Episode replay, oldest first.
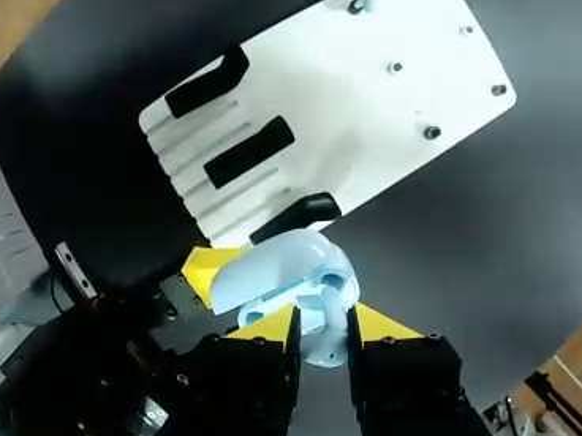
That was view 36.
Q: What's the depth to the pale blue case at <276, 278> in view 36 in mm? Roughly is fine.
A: about 105 mm
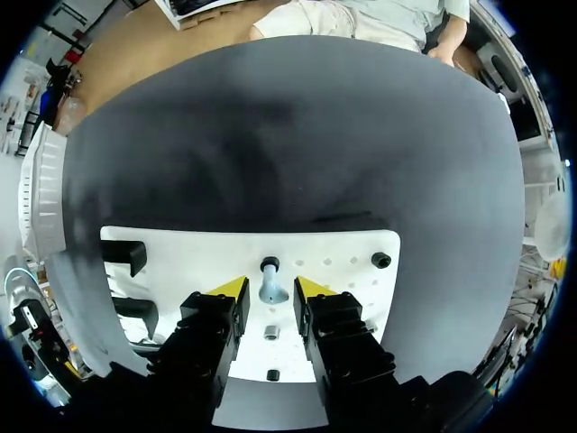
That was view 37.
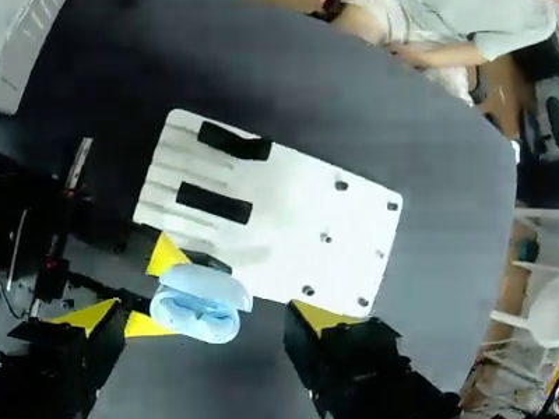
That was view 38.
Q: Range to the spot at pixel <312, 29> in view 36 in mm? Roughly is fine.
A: about 233 mm
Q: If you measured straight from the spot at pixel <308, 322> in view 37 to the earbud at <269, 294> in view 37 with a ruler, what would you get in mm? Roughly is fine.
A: about 28 mm
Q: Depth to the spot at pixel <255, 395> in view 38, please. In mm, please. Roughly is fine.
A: about 316 mm
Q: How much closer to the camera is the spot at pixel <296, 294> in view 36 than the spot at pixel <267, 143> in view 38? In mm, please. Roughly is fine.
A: 149 mm
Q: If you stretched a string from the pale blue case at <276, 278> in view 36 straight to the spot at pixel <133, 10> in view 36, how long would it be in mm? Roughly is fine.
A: about 279 mm
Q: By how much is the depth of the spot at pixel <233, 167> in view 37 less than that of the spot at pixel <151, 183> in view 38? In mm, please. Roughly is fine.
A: 126 mm
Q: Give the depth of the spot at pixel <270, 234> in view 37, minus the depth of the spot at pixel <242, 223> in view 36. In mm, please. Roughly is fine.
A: -132 mm
